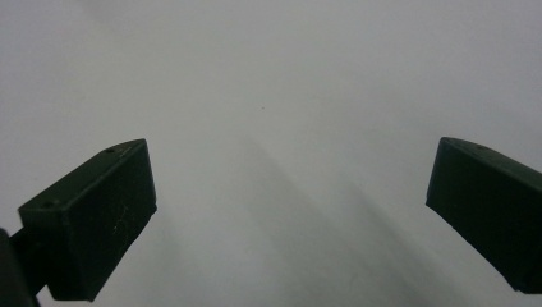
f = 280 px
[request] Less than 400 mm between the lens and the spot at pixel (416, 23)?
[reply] Yes.
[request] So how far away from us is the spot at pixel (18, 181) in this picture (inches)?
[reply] Roughly 6.6 in.
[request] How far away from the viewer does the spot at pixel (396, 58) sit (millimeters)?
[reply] Roughly 173 mm.
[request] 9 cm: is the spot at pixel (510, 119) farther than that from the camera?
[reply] Yes.
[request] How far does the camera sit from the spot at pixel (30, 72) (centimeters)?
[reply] Roughly 21.8 cm.
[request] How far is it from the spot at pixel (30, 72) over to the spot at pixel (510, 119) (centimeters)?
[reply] Roughly 32.6 cm.
